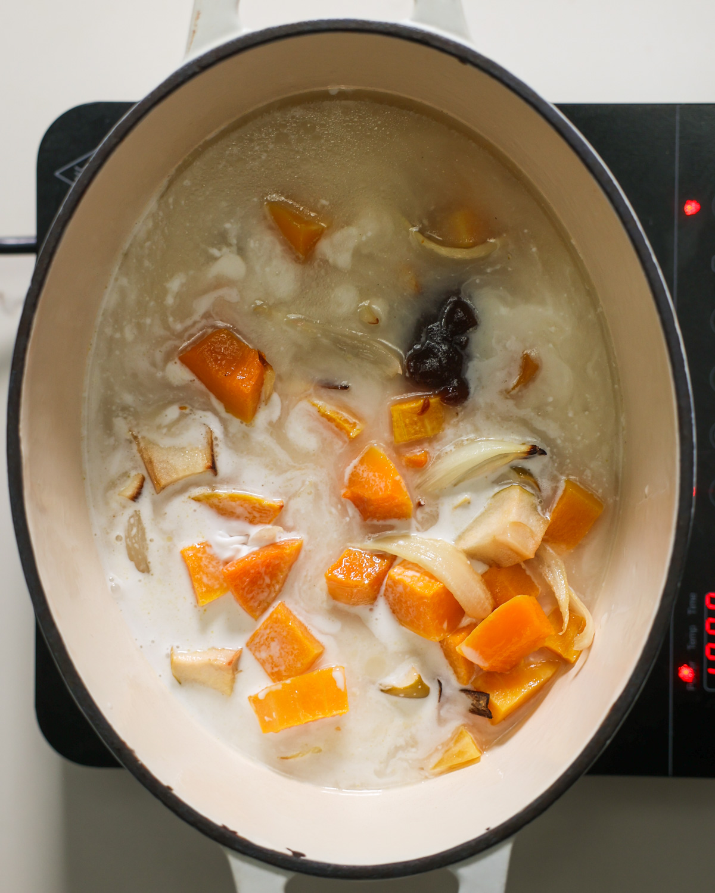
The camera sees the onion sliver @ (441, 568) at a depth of 36 cm.
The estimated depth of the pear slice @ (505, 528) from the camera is 35 cm.
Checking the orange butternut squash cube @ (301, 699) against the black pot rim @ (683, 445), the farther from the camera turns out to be the orange butternut squash cube.
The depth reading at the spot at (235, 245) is 37 cm.
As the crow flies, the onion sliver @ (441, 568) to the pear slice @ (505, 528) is 3 cm.
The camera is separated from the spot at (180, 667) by 37 cm.
